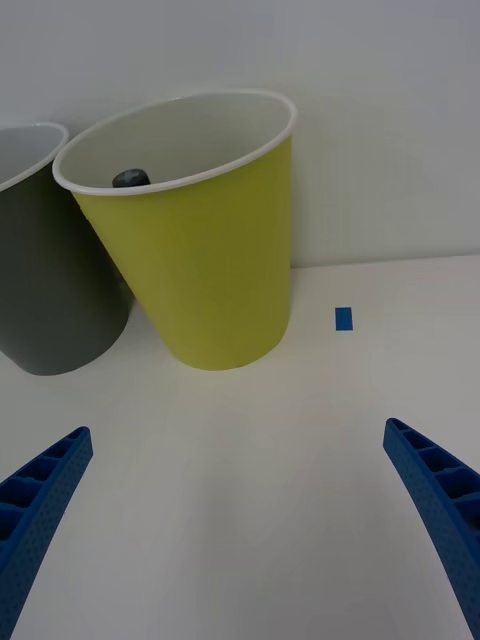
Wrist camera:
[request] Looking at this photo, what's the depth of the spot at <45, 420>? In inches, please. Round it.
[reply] 17 inches.
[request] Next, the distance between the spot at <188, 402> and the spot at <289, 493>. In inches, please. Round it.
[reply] Somewhere around 5 inches.
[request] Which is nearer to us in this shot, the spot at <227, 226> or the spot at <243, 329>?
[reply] The spot at <227, 226> is the nearer one.
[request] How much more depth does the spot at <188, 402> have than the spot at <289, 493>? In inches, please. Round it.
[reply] The spot at <188, 402> is 3 inches farther back.
